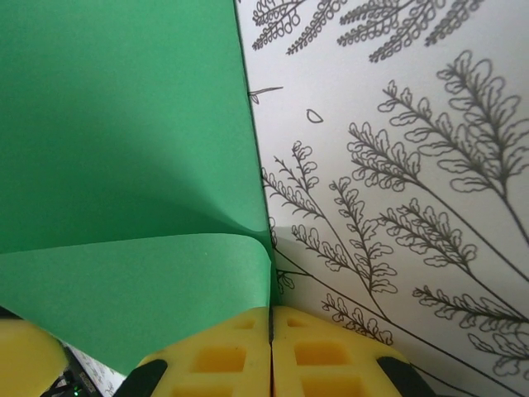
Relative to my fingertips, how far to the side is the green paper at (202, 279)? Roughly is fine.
Left by 2 cm
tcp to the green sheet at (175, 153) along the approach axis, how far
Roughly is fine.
Approximately 2 cm
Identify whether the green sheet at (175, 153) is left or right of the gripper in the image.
Left
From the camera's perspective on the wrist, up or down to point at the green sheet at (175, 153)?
Up
